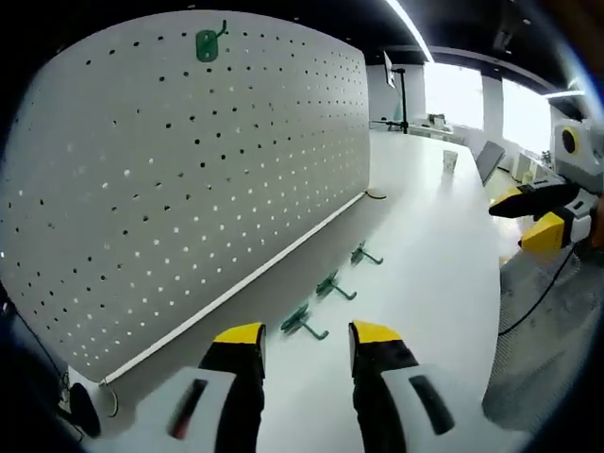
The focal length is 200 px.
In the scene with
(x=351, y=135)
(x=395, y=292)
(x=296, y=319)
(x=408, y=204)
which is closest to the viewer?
(x=296, y=319)

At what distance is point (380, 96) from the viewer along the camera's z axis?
4.250 m

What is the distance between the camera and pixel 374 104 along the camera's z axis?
4471 millimetres

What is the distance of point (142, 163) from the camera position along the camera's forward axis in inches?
5.03

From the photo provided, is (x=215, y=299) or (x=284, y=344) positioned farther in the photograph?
(x=215, y=299)

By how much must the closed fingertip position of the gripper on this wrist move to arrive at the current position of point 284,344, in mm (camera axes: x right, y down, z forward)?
(-20, 76, 70)

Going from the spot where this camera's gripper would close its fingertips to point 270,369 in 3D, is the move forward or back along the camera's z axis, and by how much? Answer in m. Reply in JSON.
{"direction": "forward", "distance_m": 0.045}

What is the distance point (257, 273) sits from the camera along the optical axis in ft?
0.941

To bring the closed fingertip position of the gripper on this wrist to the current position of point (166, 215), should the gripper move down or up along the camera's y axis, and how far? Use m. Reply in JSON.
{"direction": "up", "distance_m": 0.065}

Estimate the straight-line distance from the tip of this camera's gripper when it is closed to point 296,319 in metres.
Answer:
0.105

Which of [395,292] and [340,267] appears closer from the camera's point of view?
[395,292]

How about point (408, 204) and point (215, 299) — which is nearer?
point (215, 299)

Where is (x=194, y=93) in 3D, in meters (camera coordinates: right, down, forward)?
(-0.108, -0.134, 0.139)

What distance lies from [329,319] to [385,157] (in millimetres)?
799

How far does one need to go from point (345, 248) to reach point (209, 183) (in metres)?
0.228

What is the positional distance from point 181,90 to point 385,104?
573.0cm

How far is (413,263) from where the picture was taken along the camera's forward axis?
274 millimetres

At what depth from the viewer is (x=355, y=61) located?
0.299 meters

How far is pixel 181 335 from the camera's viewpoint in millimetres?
200

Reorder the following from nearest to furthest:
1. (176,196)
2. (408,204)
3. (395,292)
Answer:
(176,196) → (395,292) → (408,204)

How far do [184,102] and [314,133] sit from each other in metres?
0.202

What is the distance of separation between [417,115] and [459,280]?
13.458 ft

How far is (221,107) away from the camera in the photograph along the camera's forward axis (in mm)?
167

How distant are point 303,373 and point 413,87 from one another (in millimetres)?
6108

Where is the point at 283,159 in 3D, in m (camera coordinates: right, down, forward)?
(-0.029, -0.096, 0.260)

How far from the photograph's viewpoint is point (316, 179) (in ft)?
1.074

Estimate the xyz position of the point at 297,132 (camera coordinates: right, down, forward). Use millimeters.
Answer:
(-11, -140, 261)
